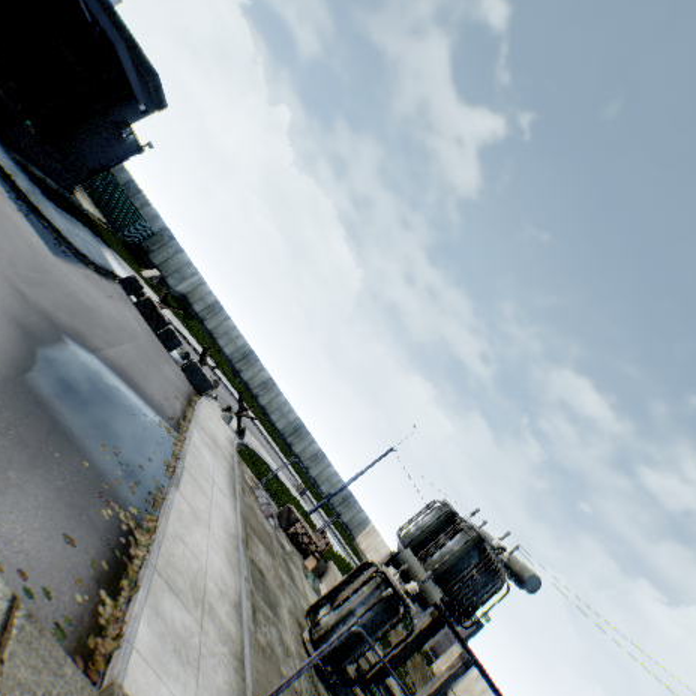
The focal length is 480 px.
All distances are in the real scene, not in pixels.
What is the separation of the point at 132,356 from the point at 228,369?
1375 inches

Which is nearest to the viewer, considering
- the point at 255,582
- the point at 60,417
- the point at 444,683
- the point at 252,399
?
the point at 60,417

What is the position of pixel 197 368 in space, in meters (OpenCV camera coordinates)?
(-7.93, 0.99, 25.32)

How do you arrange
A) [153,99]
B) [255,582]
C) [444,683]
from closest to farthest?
[255,582], [444,683], [153,99]

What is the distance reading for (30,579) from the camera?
5.76 m

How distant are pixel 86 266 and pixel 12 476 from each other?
15221 millimetres

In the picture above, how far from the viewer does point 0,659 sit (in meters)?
4.15

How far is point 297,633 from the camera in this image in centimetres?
1377

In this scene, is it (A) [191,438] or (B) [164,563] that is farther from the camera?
(A) [191,438]

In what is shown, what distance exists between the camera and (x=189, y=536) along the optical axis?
10.7 metres

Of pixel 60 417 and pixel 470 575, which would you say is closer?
pixel 60 417

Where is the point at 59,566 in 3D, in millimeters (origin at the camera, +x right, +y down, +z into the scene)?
(-3720, 2784, 6387)

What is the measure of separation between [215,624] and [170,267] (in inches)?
1508

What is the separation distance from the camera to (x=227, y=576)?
446 inches

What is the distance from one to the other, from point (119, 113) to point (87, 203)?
9.74 metres

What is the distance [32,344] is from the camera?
9.87 metres

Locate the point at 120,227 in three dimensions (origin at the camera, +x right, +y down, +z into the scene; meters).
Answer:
(-17.12, -9.15, 35.70)

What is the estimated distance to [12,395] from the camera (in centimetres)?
792

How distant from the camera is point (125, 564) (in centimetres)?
793

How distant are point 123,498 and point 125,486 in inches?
17.6

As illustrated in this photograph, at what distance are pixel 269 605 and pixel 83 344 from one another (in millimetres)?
8455

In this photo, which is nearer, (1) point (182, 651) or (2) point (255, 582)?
(1) point (182, 651)

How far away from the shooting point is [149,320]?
2465cm
